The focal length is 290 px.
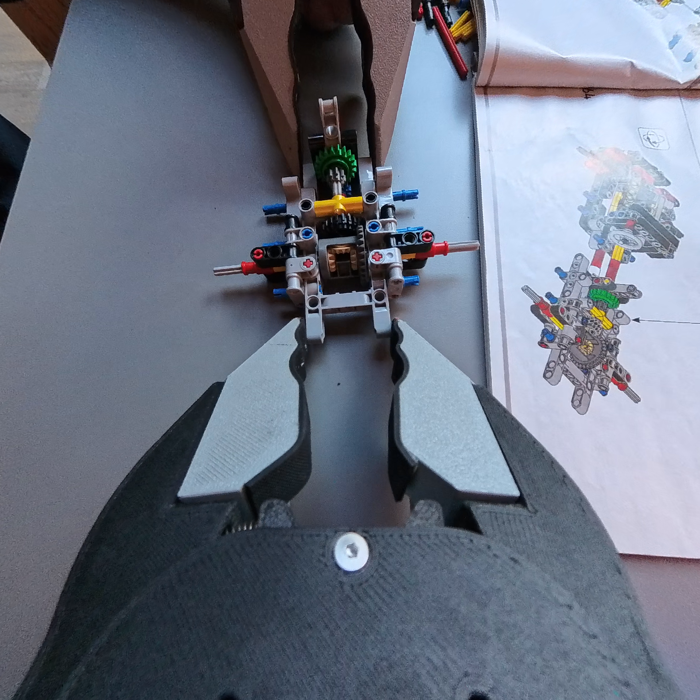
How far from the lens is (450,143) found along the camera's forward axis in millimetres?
183

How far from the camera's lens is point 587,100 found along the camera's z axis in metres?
0.182

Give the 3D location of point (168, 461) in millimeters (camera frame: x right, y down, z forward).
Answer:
(-42, 26, 68)

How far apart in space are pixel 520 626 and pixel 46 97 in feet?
1.149

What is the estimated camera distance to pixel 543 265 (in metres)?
0.157

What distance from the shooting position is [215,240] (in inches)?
6.71

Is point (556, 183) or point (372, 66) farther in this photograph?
point (556, 183)

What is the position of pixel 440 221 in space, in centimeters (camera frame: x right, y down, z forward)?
(5.2, -7.5, 17.1)

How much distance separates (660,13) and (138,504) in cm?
37.3

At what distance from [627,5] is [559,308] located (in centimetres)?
22.3

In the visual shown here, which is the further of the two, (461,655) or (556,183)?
(556,183)

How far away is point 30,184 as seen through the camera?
18.3cm

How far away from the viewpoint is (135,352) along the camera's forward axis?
15.5 cm

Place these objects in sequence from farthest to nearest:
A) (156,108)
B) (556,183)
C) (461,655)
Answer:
1. (156,108)
2. (556,183)
3. (461,655)

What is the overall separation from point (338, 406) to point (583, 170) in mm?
195

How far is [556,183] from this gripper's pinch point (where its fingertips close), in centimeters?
14.5

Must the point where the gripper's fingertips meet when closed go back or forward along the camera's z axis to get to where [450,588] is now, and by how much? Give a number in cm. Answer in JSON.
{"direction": "back", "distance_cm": 10.7}

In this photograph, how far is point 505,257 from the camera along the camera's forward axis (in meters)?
0.159

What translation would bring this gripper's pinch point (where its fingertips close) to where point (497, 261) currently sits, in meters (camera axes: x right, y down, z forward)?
(0.080, -0.034, 0.006)

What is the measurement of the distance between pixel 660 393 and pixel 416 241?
0.136 metres

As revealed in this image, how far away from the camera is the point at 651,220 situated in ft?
0.527

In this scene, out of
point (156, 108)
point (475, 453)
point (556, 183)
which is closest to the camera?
point (475, 453)

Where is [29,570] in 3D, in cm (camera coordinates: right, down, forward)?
(-14.3, 9.8, 13.1)

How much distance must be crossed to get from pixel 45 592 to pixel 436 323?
8.57 inches

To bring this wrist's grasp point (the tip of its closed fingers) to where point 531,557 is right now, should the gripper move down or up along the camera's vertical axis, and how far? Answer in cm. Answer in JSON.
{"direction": "down", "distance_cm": 5.1}

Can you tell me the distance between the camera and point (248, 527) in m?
0.067

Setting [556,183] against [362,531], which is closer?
[362,531]
